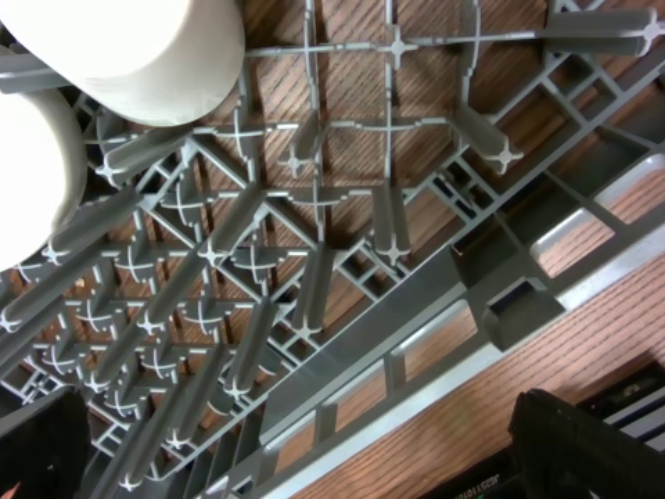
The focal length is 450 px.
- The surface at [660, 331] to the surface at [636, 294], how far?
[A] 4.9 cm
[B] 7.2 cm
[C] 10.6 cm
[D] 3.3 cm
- [D] 3.3 cm
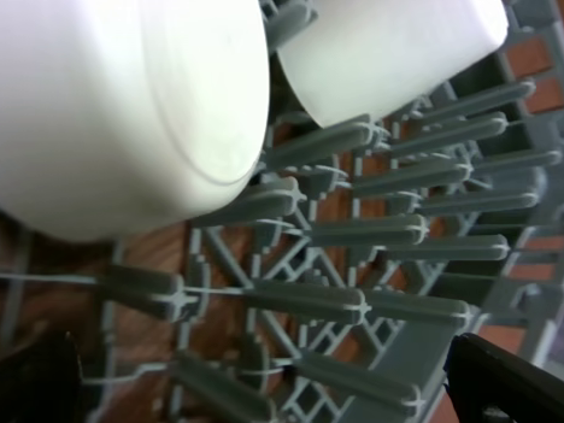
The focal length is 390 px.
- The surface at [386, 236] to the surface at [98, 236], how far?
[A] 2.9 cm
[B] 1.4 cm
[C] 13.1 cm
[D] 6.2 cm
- [C] 13.1 cm
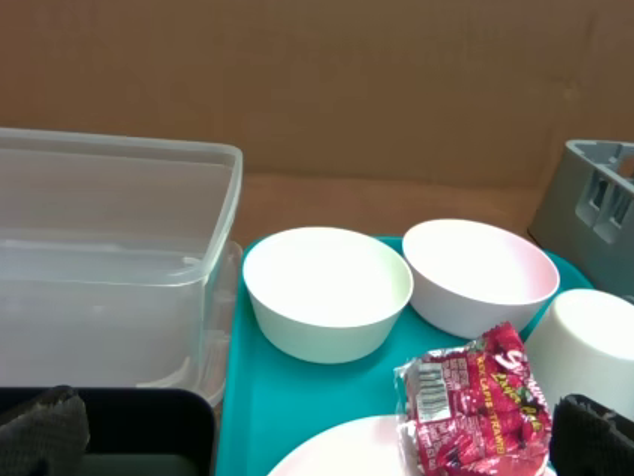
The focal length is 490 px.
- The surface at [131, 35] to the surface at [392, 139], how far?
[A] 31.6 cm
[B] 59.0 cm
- [A] 31.6 cm
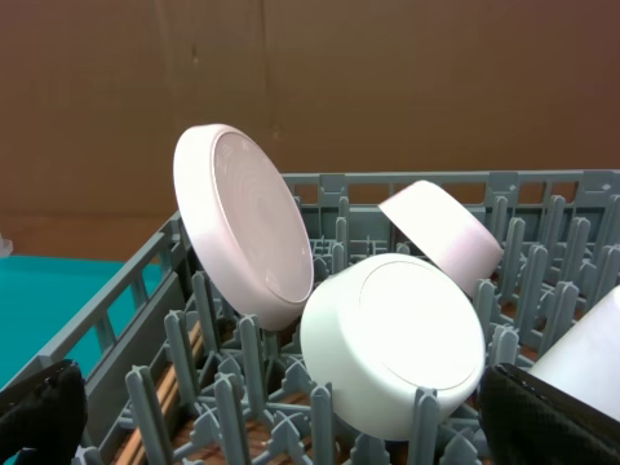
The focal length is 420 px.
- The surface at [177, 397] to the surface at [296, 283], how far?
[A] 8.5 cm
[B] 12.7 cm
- [B] 12.7 cm
